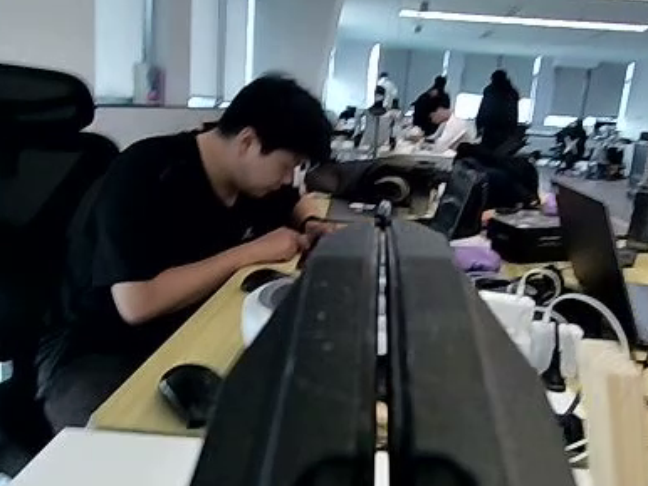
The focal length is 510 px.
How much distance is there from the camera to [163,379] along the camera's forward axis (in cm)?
61.3

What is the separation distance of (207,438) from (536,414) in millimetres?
38

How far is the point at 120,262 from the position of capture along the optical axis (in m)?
0.98

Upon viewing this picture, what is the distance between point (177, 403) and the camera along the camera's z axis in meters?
0.57

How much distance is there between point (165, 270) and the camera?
1.01 metres

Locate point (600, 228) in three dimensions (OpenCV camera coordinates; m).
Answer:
(0.469, -0.024, 0.816)

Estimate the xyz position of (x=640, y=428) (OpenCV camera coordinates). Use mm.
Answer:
(135, 79, 207)

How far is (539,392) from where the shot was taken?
6.0cm

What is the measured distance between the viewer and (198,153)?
1.08 m

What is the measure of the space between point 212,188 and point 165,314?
0.27 m

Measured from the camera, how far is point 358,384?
0.202 ft

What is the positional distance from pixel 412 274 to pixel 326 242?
1.7 centimetres

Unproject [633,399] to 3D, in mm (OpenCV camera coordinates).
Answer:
(132, 67, 207)

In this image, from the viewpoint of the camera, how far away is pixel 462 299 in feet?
0.23

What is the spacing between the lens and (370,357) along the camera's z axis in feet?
0.21
